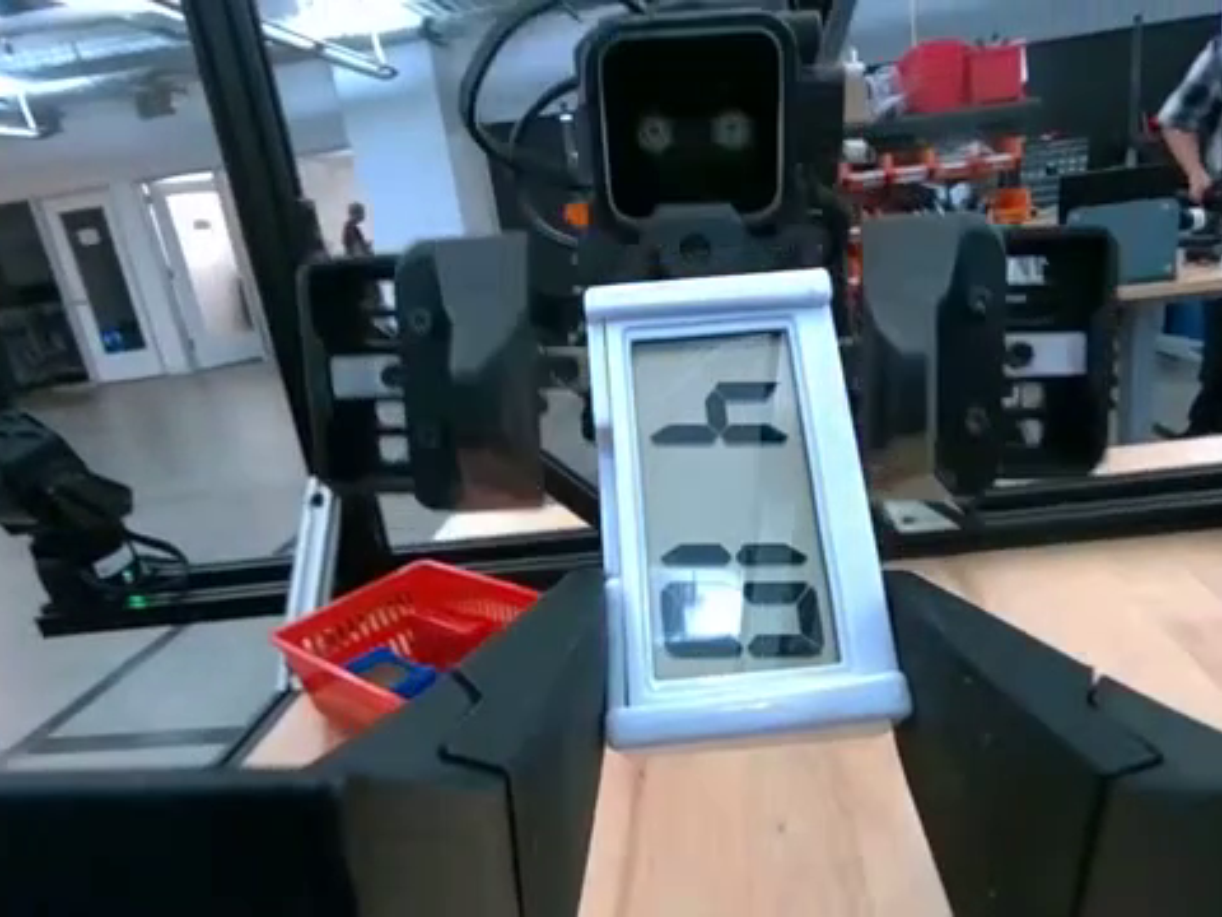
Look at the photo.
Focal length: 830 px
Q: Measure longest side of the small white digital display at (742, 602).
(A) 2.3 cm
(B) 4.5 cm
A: (B) 4.5 cm
